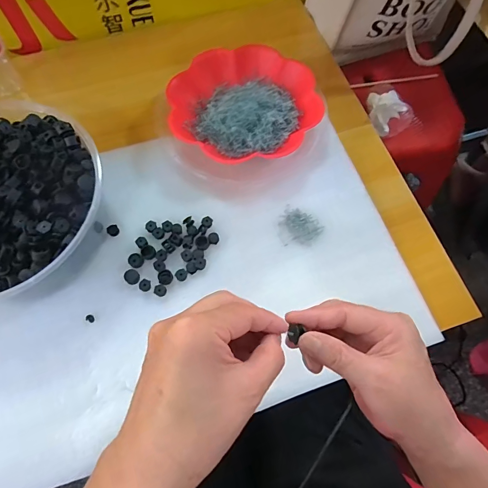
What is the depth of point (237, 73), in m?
0.492
